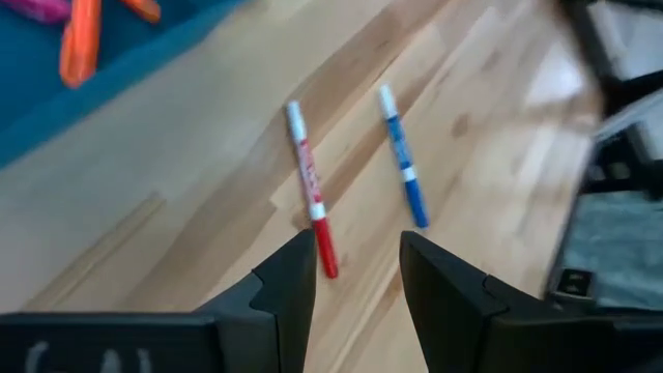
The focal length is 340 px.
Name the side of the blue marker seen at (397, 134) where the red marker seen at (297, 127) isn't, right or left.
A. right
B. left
A. right
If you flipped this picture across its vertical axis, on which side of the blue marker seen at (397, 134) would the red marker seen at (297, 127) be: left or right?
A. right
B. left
A. right
